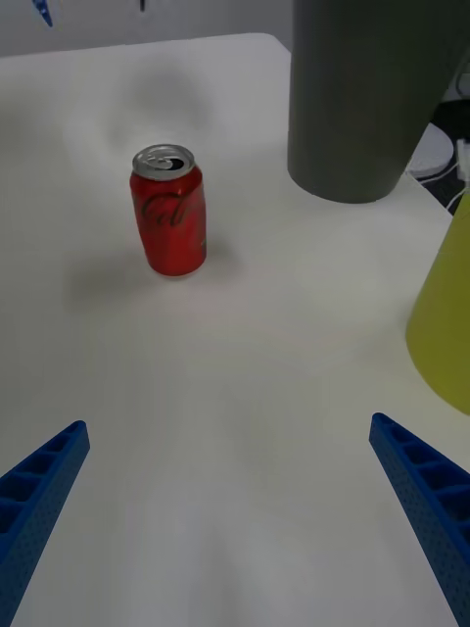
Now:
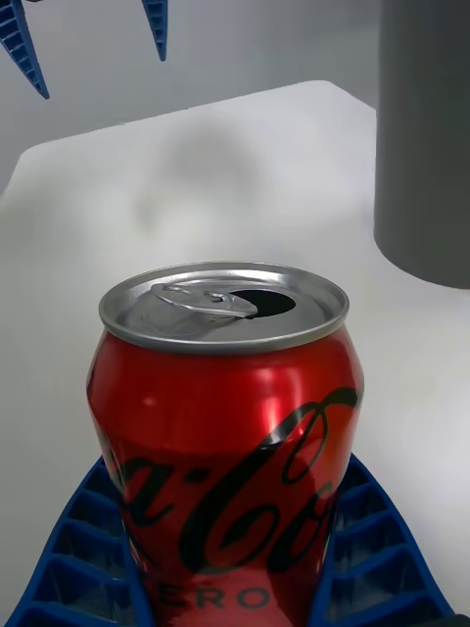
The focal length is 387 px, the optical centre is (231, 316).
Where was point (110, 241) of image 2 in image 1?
[88, 147]
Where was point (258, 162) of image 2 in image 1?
[208, 95]
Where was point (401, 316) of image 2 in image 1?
[296, 211]
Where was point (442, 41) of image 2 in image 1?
[321, 29]
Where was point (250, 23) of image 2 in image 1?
out of view
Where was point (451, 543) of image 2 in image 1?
[300, 317]
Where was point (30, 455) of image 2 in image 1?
[51, 276]
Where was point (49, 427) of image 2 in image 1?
[61, 262]
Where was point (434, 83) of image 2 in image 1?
[318, 54]
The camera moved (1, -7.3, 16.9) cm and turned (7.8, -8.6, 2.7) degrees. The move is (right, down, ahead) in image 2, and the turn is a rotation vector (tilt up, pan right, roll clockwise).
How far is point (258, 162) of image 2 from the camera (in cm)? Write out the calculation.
Match in image 1: (208, 95)
Lens distortion: small
Without the rotation = (208, 95) rotated by (-7.8, 8.6, -2.7) degrees = (257, 160)
Disparity in y = 160 − 162 = -2 px, too small to triangulate
Depth ≈ 57.2 cm
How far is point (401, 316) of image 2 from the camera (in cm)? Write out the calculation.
Match in image 1: (296, 211)
Lens distortion: small
Without the rotation = (296, 211) rotated by (-7.8, 8.6, -2.7) degrees = (351, 259)
Disparity in y = 259 − 316 = -57 px
Pixels from centre = 259 − 316 = -57 px
Depth = (focal length × move down − pixels from centre × move ahead) ÷ disparity = (387 × (-7.3) − (-57) × 16.9) ÷ (-57) = (-2825.1 − (-963.3)) ÷ (-57) = -1861.8 ÷ (-57) = 32.7 cm
